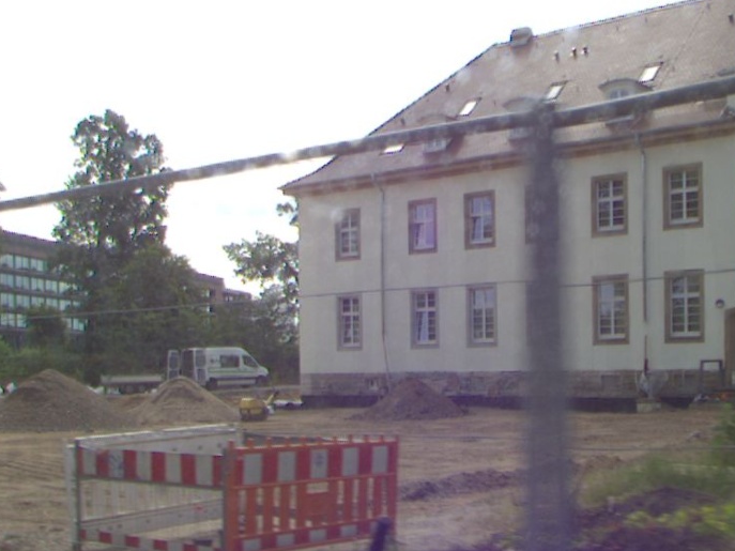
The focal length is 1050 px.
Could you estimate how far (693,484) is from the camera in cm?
907

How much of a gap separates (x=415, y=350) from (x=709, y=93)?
44.0m

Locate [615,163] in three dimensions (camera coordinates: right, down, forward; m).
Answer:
(9.48, -4.09, 40.07)

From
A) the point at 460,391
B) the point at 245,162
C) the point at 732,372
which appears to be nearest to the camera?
the point at 245,162

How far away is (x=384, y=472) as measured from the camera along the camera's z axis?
10103mm

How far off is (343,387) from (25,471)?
28416 mm

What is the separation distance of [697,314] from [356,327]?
16.3m

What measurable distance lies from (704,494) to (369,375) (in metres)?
39.2

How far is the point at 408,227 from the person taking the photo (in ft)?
152

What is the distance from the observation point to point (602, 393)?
1562 inches

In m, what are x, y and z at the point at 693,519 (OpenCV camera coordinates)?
(2.33, 1.66, 7.24)

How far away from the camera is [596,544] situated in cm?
668

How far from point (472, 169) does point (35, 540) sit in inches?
1386

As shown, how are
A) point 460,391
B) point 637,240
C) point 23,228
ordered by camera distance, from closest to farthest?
point 23,228
point 637,240
point 460,391

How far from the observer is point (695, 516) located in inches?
290

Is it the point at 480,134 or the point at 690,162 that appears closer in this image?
the point at 480,134

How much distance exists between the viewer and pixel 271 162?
2441 millimetres

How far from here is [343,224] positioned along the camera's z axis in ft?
161

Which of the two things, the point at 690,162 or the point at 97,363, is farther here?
the point at 97,363

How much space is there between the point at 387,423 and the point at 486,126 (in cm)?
3162

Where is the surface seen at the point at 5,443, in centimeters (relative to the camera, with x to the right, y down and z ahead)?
(-961, 433, 2826)

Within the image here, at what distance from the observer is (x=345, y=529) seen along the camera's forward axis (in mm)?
9718

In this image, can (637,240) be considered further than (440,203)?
No
